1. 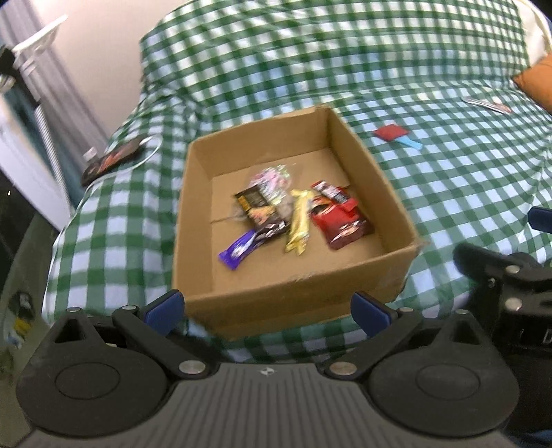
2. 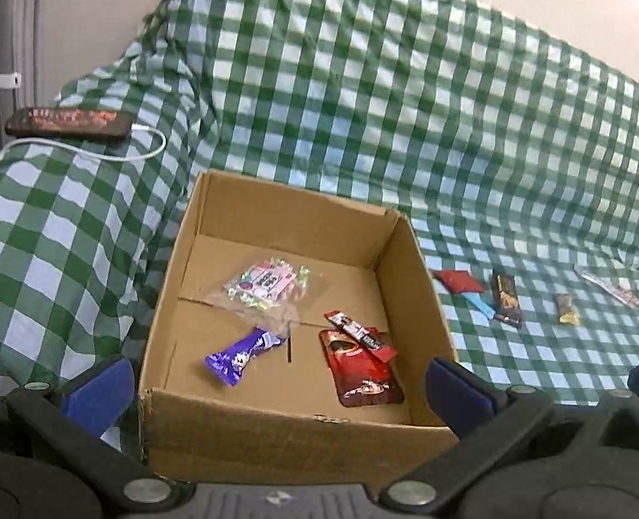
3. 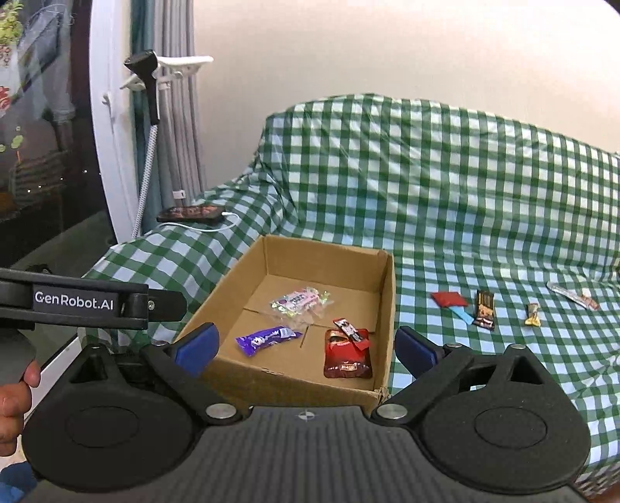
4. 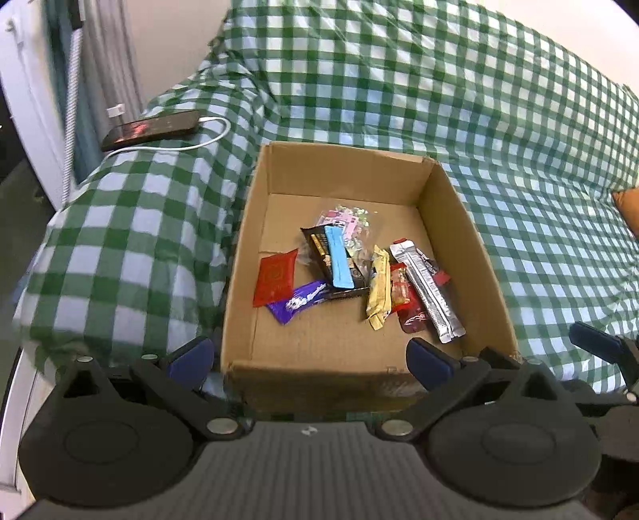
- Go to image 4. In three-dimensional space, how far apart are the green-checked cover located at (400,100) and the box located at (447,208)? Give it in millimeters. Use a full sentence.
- The vector from the green-checked cover located at (400,100) to the box located at (447,208) has a length of 367 mm.
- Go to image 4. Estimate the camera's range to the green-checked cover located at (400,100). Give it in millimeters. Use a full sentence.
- Measured from the camera, the green-checked cover located at (400,100) is 599 mm away.
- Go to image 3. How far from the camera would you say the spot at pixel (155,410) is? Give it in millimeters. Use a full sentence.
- Relative to the camera, the spot at pixel (155,410) sits at a depth of 52 mm.
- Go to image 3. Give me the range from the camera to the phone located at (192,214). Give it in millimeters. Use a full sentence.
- The distance between the lens and the phone located at (192,214) is 618 mm.
